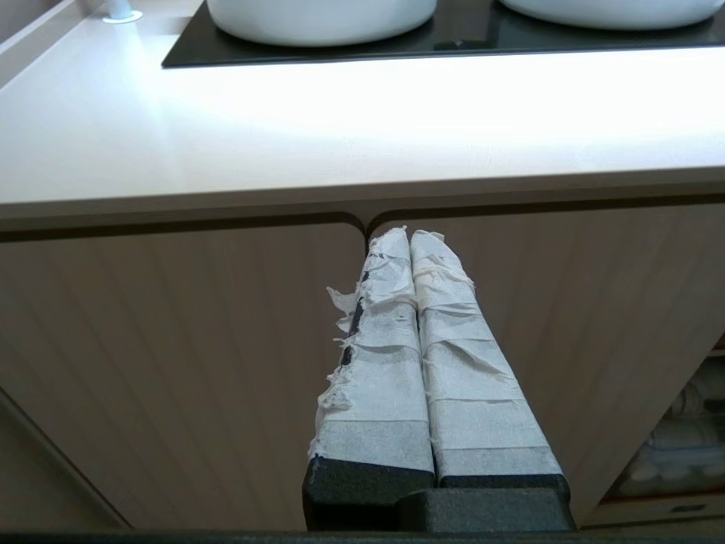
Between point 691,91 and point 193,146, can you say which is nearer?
point 193,146

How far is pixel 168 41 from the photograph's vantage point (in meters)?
0.657

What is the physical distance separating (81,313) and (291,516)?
1.801ft

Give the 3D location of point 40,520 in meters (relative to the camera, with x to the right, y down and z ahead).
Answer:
(-0.458, 0.353, 0.694)

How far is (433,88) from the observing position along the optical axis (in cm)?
52.6

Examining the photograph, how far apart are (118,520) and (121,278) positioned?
64.0 cm

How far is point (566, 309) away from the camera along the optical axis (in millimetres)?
510

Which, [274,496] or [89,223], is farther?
[274,496]

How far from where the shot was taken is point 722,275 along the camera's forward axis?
0.489m

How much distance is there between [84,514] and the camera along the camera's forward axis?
2.619ft

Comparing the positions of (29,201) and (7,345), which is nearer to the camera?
(29,201)

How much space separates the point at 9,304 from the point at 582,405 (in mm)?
665

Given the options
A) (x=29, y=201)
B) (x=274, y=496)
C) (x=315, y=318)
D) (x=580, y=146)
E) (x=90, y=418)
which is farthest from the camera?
(x=274, y=496)

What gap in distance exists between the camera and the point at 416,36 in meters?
0.648

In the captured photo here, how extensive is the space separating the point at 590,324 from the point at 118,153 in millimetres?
499

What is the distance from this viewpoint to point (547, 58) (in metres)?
0.587

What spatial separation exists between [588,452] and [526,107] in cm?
53.9

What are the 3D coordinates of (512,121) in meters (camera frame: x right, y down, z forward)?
(0.141, -0.143, 0.469)

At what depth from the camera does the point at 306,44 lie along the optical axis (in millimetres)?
611

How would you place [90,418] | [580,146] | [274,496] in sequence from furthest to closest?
[274,496] → [90,418] → [580,146]

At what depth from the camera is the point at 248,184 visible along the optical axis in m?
0.394

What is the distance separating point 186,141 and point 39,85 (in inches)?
9.83

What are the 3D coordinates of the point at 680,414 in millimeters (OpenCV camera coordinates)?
(619, 278, 950)
